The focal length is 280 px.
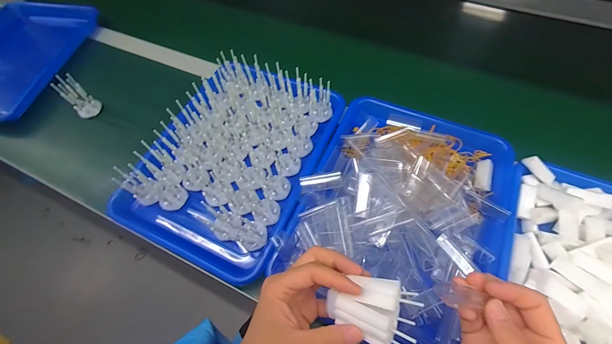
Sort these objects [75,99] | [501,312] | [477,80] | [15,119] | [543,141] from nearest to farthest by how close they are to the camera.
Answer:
[501,312], [75,99], [15,119], [543,141], [477,80]

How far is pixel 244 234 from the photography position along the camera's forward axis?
383 millimetres

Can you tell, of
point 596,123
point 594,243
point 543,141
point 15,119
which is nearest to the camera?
point 594,243

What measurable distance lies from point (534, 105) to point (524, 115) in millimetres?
43

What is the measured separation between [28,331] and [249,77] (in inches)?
57.40

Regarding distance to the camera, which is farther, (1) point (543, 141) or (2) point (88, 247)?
(2) point (88, 247)

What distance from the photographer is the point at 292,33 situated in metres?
1.869

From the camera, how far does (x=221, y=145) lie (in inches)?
17.36

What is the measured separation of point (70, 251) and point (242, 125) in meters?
1.348

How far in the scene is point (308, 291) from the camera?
26.5cm

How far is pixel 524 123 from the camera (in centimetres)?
109.1

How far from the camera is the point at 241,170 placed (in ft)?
1.388

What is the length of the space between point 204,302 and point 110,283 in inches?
18.53

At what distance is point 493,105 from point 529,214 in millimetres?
1000

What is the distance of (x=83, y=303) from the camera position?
1.227 meters

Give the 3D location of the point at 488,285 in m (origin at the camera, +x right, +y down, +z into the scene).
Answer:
(0.143, 0.090, 0.219)

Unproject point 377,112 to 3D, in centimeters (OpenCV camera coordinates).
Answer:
(12.0, -10.0, 46.6)

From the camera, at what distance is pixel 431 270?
1.096ft

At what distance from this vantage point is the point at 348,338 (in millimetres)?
218

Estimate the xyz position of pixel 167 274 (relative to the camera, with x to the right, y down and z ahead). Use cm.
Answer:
(-69.9, 51.8, 140.6)

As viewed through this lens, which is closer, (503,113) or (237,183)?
(237,183)

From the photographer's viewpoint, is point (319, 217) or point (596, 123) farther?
point (596, 123)

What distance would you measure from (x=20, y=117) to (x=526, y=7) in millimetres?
2215
